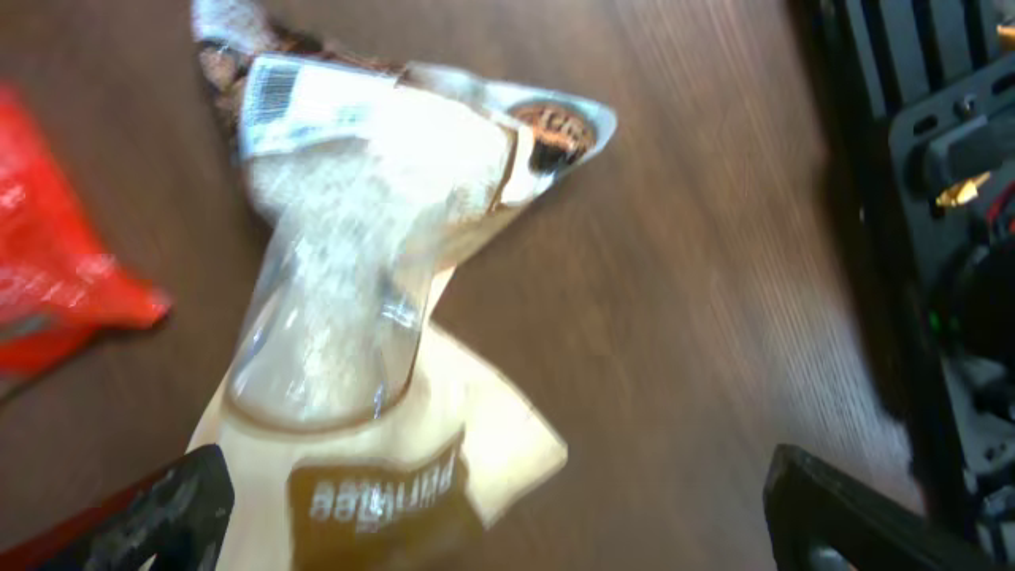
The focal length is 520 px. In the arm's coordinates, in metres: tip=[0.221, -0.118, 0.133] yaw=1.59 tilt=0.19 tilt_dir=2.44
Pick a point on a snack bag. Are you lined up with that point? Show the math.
Snack bag: at (68, 292)
Where the gripper would land: (464, 273)
Offset right in the image ~ -0.145 m
Offset up in the image ~ 0.005 m, ignoring height (the point only appears below the landing spot because of the viewpoint)
Image right, in the arm's axes = (cos(yaw), sin(yaw)) = (cos(1.59), sin(1.59)) = (-0.019, 1.000)
Image up, in the arm's axes = (-sin(yaw), cos(yaw)) = (-1.000, -0.019)
Move = offset right * image right + offset up * image up = -0.145 * (-0.019, 1.000) + 0.005 * (-1.000, -0.019) = (-0.002, -0.145) m
New position = tip + move = (0.221, -0.118) + (-0.002, -0.145) = (0.219, -0.263) m
Distance to move = sqrt((-0.002)**2 + (-0.145)**2) = 0.145 m
Lined up (within 0.02 m)? 0.145 >= 0.02, so no
